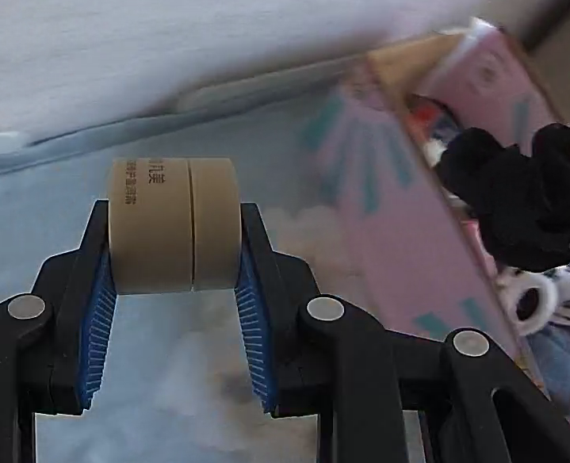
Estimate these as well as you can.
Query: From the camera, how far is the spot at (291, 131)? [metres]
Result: 0.373 metres.
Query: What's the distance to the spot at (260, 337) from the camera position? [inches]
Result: 3.4 inches.
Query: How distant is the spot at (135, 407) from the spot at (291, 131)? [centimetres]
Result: 22.9 centimetres.
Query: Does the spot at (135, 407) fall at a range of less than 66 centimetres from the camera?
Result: Yes.
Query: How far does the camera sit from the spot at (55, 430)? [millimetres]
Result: 245 millimetres.
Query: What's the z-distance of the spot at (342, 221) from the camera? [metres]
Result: 0.353 metres.
